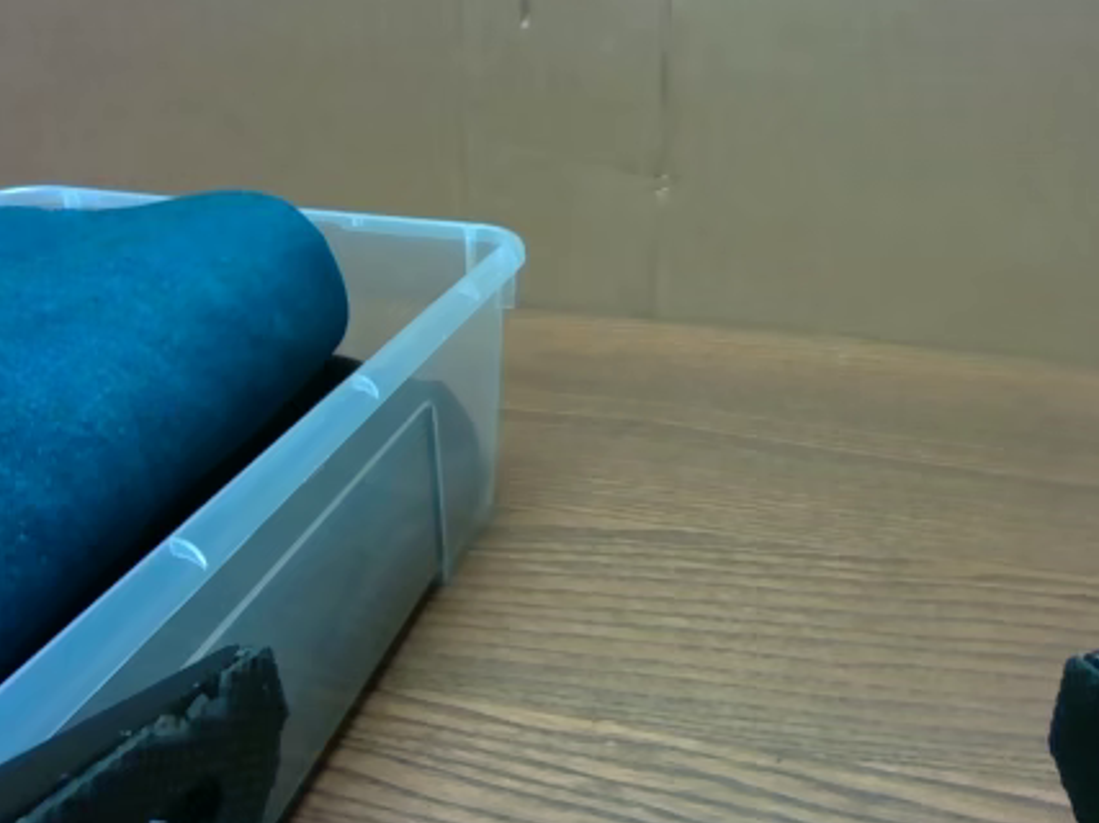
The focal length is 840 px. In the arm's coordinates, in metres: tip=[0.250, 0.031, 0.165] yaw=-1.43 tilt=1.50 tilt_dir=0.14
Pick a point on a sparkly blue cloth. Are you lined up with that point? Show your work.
Sparkly blue cloth: pixel (88, 343)
Spot straight below the gripper: below the image
Error right in the image: about -0.177 m
Error up in the image: about 0.158 m
Image right, in the arm's axes = (cos(yaw), sin(yaw)) = (cos(-1.43), sin(-1.43)) = (0.140, -0.990)
Image up, in the arm's axes = (-sin(yaw), cos(yaw)) = (0.990, 0.140)
Move = error right * image right + error up * image up = -0.177 * (0.140, -0.990) + 0.158 * (0.990, 0.140) = (0.132, 0.197) m
Target = tip + move = (0.250, 0.031) + (0.132, 0.197) = (0.382, 0.228) m
Distance to move = sqrt(0.132^2 + 0.197^2) = 0.237 m
Lined up (within 0.02 m)? 0.237 >= 0.02, so no
